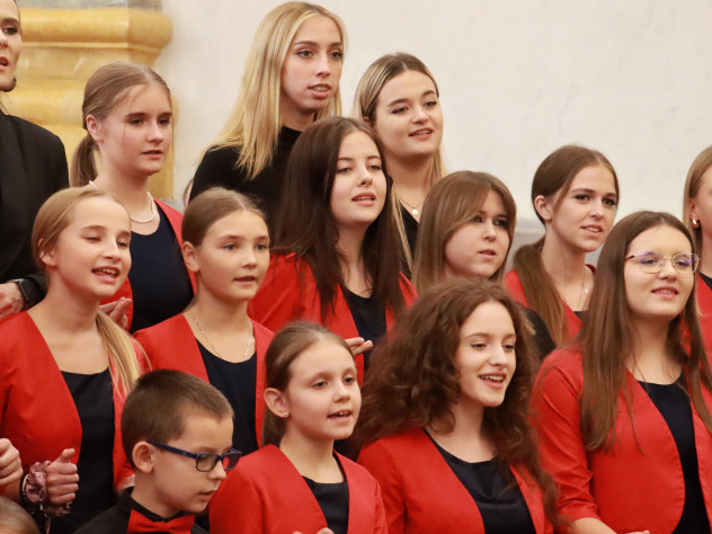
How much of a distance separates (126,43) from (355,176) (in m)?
4.10

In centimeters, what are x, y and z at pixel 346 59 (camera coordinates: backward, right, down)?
(-1107, -3, -76)

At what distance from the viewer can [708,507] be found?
261 inches

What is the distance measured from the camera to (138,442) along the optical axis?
18.2 feet

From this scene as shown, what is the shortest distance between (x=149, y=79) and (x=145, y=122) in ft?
0.45

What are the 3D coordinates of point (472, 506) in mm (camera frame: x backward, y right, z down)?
(-6183, 239, 490)

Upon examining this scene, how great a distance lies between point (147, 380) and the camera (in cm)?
563

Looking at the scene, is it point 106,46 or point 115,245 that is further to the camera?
point 106,46

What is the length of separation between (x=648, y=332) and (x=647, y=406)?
0.25m

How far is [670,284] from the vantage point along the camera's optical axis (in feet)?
22.2

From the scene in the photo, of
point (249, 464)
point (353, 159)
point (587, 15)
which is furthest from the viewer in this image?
point (587, 15)

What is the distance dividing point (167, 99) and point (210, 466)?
1.74m

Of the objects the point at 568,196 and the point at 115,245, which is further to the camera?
the point at 568,196

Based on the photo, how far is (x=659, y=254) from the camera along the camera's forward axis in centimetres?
679

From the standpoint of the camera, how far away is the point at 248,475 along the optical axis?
19.1 ft

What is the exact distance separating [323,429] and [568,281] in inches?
73.6

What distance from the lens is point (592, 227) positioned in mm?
7562

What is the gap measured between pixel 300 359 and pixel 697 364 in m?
1.26

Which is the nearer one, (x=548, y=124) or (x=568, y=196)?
(x=568, y=196)

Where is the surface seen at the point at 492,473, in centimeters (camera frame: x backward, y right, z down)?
(-634, 29, 43)

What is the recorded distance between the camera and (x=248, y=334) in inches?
256

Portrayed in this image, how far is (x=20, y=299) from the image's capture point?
6.22 m

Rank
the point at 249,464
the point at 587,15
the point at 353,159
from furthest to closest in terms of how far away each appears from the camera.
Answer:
the point at 587,15 > the point at 353,159 > the point at 249,464
